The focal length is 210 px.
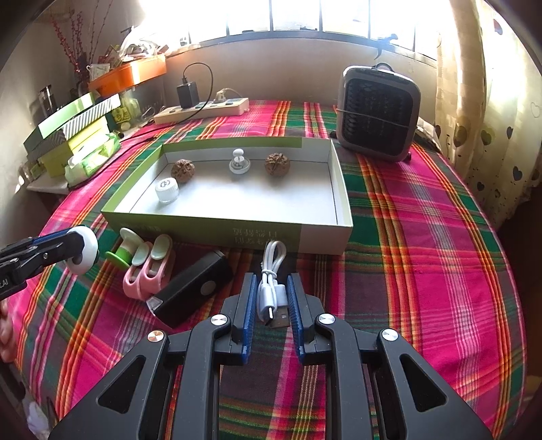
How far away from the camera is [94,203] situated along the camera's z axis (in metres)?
0.243

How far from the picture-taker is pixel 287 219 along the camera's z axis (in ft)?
0.639

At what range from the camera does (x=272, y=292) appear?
11.0 centimetres

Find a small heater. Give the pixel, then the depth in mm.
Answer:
(379, 113), 217 mm

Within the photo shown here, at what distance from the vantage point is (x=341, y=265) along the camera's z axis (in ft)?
0.523

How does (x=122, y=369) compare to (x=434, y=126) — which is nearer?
(x=122, y=369)

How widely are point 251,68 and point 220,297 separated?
62.7 cm

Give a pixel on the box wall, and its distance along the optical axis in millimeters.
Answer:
(236,233), 158 millimeters

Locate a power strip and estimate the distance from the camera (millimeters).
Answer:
(203,110), 420 millimeters

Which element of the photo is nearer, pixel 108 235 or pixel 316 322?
pixel 316 322

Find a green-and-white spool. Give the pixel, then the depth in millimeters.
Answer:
(126, 245), 154 millimeters

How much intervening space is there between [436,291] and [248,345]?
165 mm

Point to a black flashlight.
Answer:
(192,292)

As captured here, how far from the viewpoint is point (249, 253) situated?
0.567 feet

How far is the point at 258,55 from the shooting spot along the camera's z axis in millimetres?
454

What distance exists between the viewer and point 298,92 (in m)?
0.517

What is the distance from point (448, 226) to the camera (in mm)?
177

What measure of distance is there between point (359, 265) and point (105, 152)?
0.498 meters

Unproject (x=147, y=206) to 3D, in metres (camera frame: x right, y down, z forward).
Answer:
(-0.145, -0.024, 0.218)

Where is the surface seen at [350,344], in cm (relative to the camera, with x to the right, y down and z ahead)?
(2.9, 4.2, 6.2)

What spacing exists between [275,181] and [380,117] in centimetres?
16.8

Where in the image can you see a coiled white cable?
(271,288)

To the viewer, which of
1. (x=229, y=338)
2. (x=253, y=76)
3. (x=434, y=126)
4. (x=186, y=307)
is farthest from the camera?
(x=253, y=76)
